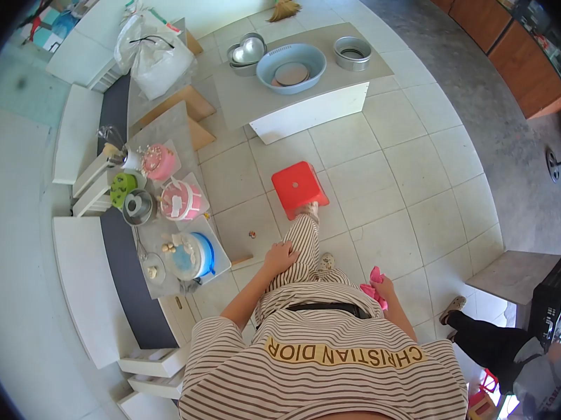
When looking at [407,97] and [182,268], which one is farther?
[407,97]

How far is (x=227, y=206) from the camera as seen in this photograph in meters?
1.426

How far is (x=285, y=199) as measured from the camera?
1134mm

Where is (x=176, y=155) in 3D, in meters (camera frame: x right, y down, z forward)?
(-0.536, -0.284, 0.997)

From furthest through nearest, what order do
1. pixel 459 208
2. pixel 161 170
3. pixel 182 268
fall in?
pixel 459 208 → pixel 161 170 → pixel 182 268

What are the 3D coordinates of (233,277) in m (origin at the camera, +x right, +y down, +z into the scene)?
(-0.322, 0.453, 1.389)

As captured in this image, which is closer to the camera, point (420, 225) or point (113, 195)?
point (113, 195)

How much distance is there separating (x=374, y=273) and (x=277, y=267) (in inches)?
14.77

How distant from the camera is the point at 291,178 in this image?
1.101 metres

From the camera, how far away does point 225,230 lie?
4.640ft

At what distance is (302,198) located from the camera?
1131 mm

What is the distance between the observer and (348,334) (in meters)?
0.266

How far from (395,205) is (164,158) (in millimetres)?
1336

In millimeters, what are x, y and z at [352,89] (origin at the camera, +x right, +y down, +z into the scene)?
(386, -664, 1000)

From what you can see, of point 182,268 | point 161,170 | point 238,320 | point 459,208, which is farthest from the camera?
point 459,208

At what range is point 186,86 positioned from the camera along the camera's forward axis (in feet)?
3.493

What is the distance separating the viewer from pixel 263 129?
3.891 ft

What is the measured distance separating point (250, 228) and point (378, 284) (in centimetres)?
93.2

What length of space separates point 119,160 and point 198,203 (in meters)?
0.584

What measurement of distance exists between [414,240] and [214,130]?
5.253ft

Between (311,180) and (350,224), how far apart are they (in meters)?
0.382

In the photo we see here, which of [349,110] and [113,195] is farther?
[349,110]

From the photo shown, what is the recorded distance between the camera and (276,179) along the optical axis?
112.1cm
